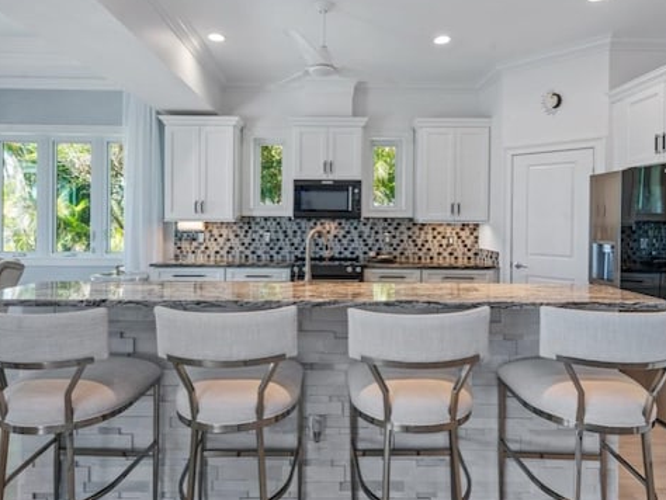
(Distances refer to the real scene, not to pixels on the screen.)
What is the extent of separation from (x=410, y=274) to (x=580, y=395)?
293cm

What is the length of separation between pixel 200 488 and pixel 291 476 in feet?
1.59

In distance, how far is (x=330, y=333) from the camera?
216 centimetres

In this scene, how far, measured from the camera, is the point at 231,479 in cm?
220

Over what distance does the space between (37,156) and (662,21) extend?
19.6 ft

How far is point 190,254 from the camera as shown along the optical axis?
16.7 ft

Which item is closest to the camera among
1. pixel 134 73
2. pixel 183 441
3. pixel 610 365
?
pixel 610 365

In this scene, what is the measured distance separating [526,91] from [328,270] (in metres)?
2.48

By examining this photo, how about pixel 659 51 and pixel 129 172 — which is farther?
pixel 129 172

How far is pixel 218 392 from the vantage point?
1.72 m

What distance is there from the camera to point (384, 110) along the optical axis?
499 cm

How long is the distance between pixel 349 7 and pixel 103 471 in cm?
310

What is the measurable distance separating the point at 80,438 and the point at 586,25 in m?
4.25

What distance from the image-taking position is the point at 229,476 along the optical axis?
220 cm

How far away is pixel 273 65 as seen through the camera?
437 centimetres

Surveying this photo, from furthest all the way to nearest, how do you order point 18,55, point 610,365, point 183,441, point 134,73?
point 18,55 → point 134,73 → point 183,441 → point 610,365

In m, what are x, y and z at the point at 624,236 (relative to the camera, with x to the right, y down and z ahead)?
(2.00, -0.10, 3.20)

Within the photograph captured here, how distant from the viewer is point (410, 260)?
16.8ft

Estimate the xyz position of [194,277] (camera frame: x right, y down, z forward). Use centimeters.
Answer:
(-138, 27, 459)

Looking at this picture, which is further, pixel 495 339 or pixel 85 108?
pixel 85 108

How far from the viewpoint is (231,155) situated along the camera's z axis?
15.4 ft

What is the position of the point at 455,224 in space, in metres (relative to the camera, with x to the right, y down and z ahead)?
(1.33, -0.29, 5.02)
